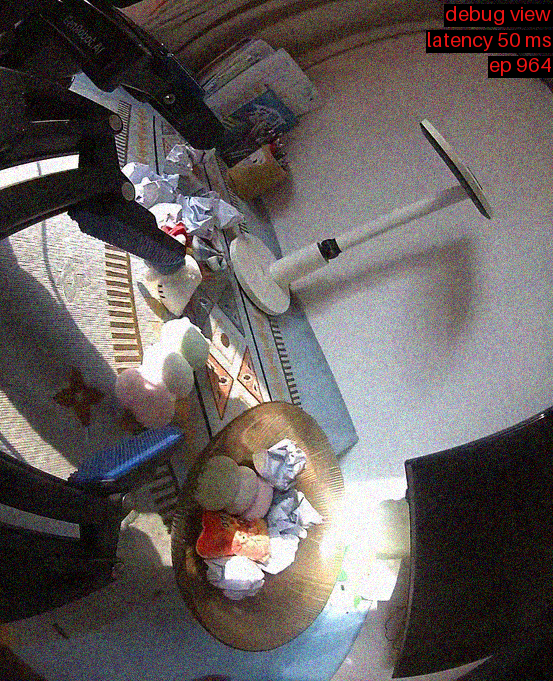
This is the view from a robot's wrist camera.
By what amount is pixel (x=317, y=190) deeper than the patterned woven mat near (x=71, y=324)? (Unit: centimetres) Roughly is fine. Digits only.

32

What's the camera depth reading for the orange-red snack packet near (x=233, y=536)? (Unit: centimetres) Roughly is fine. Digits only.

18

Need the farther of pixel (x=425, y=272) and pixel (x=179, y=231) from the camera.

pixel (x=425, y=272)

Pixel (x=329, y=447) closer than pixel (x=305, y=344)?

yes

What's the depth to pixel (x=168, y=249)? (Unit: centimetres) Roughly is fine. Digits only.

10

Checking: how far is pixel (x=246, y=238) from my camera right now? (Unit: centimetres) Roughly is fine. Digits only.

43

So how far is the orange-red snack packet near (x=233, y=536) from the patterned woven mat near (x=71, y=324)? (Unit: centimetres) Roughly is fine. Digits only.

23

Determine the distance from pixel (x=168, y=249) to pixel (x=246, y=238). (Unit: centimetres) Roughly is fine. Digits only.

36

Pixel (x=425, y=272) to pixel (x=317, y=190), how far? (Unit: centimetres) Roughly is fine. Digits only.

29

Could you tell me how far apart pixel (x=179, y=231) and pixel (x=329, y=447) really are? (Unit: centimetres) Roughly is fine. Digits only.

31

